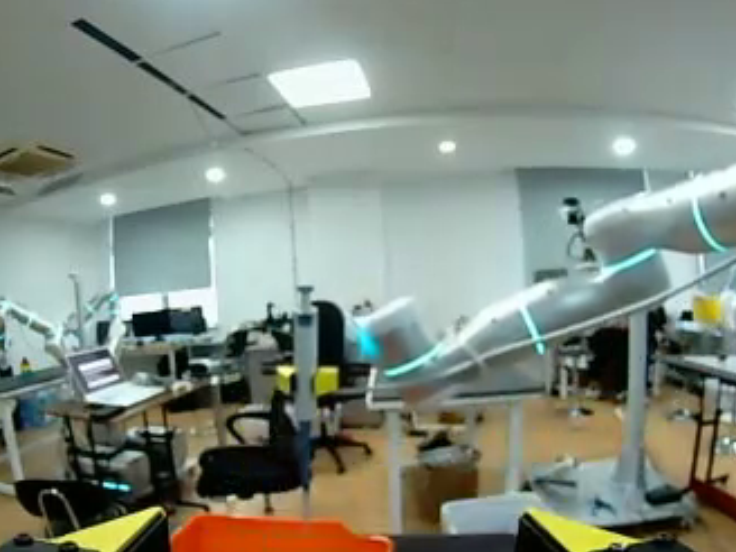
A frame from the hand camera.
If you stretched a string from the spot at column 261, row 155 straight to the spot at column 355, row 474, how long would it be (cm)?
about 297 centimetres

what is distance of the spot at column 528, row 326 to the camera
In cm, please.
about 68 centimetres

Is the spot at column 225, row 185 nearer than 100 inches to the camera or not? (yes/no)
no

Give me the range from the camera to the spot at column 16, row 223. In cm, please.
about 439 centimetres

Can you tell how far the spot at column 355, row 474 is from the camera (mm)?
about 2893 millimetres

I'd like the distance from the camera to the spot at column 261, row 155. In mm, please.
about 4330 millimetres

